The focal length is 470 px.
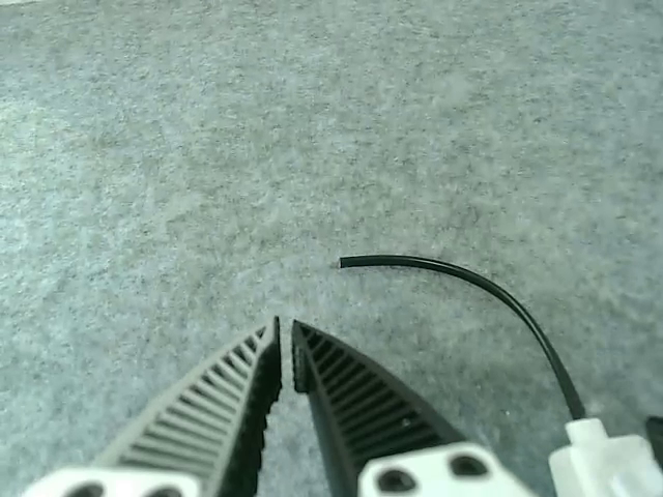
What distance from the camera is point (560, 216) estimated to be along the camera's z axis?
0.209 meters

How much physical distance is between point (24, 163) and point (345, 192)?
17.7 cm

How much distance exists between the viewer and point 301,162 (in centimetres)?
24.1

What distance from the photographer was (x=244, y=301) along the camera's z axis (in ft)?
0.651

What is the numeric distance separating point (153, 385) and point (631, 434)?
0.562ft

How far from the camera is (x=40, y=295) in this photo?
21.0cm

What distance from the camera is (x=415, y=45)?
283 millimetres

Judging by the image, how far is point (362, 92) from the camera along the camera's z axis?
0.266 metres

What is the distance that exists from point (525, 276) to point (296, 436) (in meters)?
0.111

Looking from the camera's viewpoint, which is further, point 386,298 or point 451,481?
point 386,298

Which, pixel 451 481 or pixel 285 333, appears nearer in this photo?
pixel 451 481

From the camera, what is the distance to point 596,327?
0.181 m

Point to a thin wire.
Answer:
[466,278]

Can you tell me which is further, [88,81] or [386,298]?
[88,81]

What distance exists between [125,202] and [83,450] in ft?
0.383

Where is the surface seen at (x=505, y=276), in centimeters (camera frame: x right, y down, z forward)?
(7.6, 1.4, 19.5)

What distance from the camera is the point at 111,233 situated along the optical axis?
0.226 metres

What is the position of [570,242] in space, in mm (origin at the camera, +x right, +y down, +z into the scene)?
(106, 0, 202)
